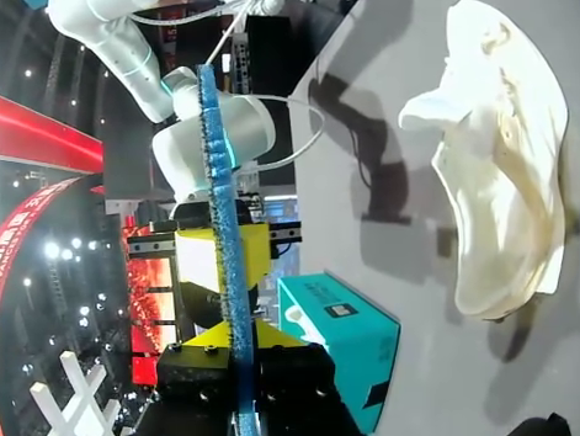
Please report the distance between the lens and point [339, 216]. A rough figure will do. 25in
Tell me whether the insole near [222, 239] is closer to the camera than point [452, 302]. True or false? true
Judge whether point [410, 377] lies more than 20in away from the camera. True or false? false
